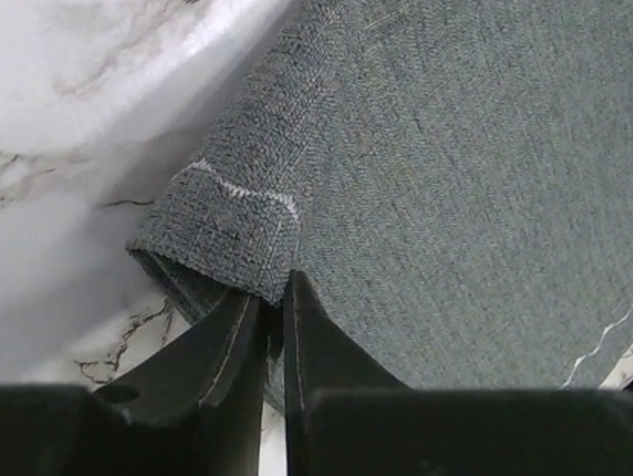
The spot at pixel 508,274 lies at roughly 0.241 m from the camera.
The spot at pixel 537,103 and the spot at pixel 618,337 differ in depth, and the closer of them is the spot at pixel 537,103.
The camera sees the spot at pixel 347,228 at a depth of 0.186 m.
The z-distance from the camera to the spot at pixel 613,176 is 0.259 m.
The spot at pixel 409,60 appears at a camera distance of 0.177 m.
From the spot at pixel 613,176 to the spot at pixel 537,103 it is 0.068 m.
